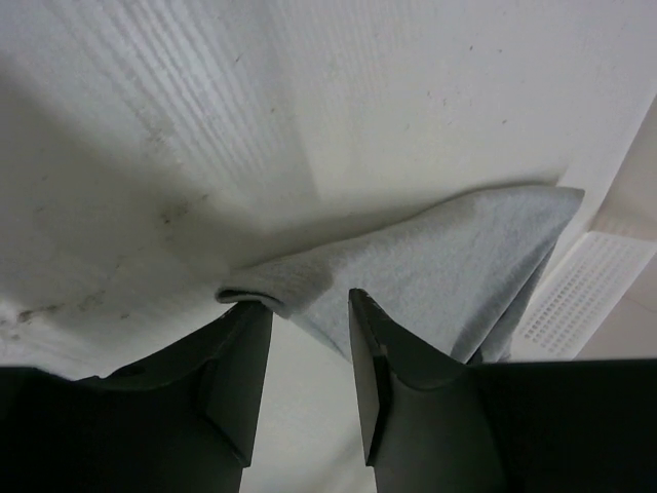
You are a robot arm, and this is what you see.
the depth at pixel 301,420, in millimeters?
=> 276
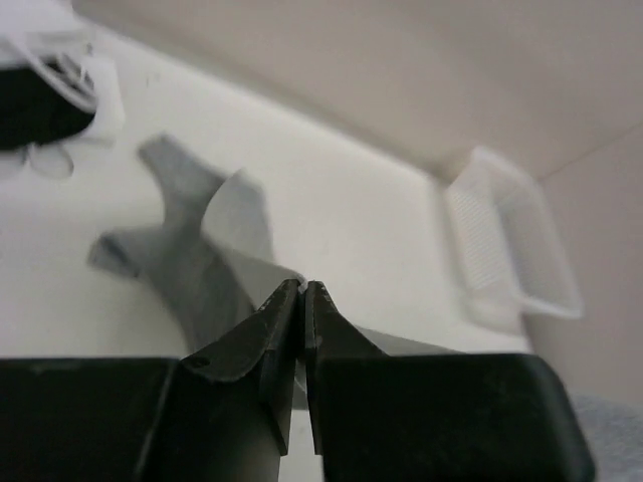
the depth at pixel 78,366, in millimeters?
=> 34
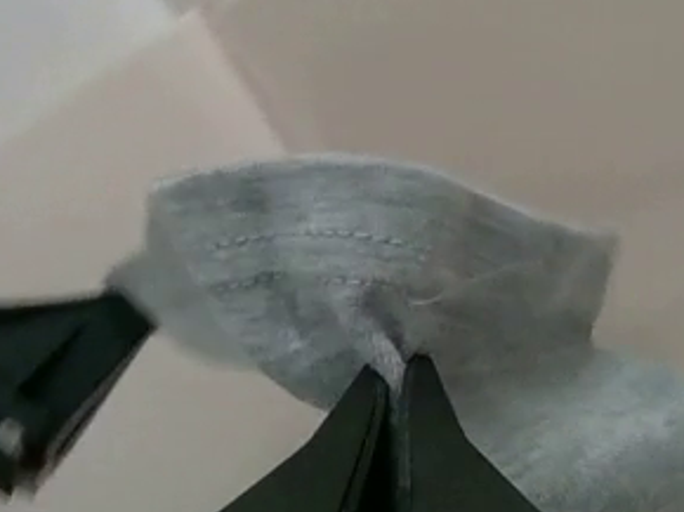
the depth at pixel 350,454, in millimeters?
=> 103
